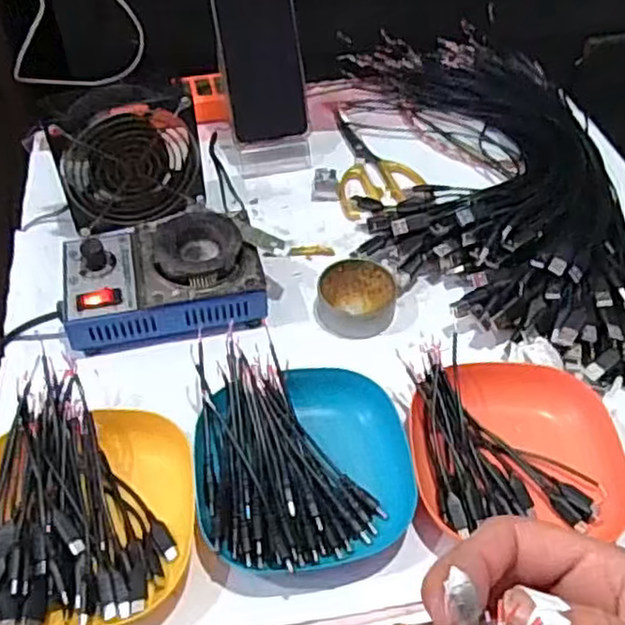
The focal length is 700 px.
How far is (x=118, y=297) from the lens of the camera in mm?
525

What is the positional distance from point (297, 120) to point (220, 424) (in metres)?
0.347

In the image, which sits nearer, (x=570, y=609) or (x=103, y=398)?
(x=570, y=609)

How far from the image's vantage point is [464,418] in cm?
47.4

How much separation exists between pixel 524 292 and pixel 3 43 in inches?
22.36

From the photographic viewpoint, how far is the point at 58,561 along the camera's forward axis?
1.355ft

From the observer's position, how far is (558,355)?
507 millimetres

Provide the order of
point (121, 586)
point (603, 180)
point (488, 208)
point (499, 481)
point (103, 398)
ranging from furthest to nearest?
point (603, 180) → point (488, 208) → point (103, 398) → point (499, 481) → point (121, 586)

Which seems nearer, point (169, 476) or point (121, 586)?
point (121, 586)

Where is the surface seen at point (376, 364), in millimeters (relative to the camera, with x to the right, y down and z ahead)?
(49, 40, 529)

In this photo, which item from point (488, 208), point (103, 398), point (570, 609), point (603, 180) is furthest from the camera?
point (603, 180)

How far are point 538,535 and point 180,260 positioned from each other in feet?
1.180

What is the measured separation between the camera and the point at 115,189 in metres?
0.611

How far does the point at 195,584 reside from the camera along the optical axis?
0.423 metres

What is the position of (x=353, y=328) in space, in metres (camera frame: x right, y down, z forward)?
(0.033, 0.013, 0.559)

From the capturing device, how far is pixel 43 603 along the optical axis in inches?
15.76

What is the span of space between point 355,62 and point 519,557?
640 mm

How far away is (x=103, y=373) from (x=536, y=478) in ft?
1.052

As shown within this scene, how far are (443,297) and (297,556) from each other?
0.255 m

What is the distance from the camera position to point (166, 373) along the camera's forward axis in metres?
0.532

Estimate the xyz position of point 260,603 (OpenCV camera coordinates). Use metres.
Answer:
(-0.031, 0.174, 0.420)

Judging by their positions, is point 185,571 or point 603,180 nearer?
point 185,571

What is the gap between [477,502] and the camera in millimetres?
441
